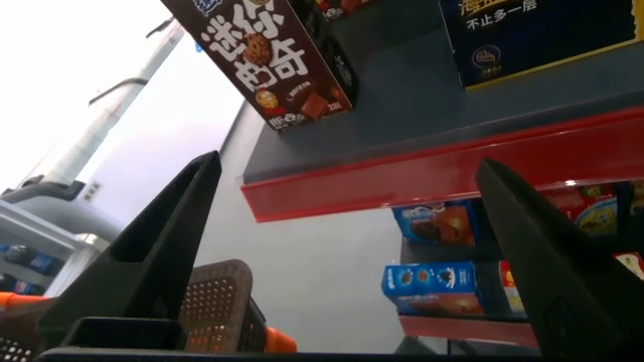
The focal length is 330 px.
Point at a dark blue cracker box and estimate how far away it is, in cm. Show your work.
Location: (430, 290)
Edge pixels: (382, 290), (476, 287)
Size in the image = √((476 − 382)² + (290 − 287)²) = 94 px
Real size ≈ 13.5 cm
Depth = focal length × real size ÷ size in the image = 330 × 13.5 ÷ 94 = 47.4 cm
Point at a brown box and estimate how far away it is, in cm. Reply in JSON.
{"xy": [265, 38], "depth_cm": 24.3}
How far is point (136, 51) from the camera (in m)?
2.203
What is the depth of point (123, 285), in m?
0.076
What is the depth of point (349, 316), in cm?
109.7
